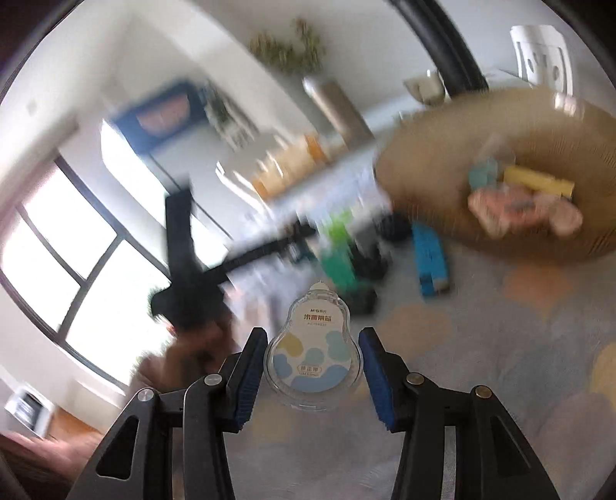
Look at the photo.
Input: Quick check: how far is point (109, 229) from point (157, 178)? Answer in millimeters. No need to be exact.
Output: Approximately 847 mm
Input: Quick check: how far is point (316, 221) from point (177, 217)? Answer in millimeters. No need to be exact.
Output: Approximately 215 mm
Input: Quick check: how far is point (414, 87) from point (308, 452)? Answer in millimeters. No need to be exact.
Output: Approximately 669 mm
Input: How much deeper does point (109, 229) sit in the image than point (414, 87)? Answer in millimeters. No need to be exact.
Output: Approximately 875 mm
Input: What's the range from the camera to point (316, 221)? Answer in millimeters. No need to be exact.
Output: Approximately 350 mm
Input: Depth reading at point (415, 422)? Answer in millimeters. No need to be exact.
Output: Approximately 54 mm
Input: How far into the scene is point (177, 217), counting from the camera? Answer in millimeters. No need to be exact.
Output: Approximately 174 mm
